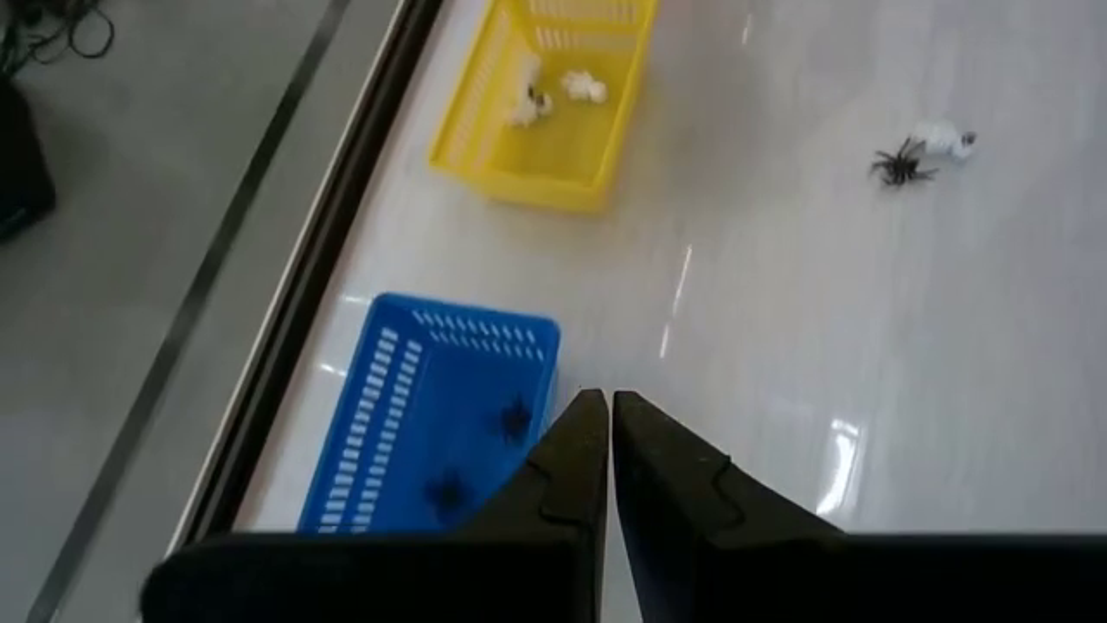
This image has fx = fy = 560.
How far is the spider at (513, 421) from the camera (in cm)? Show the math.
Real size ≈ 2.6 cm
Edge pixels: (507, 442), (521, 399)
Size in the image = √((521 - 507)² + (442 - 399)²) = 45 px
Distance from the camera = focal length · real size / size in the image = 560 · 2.6 / 45 = 32.4 cm
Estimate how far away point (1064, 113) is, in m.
0.315
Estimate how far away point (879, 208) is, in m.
0.324
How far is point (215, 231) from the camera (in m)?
1.627
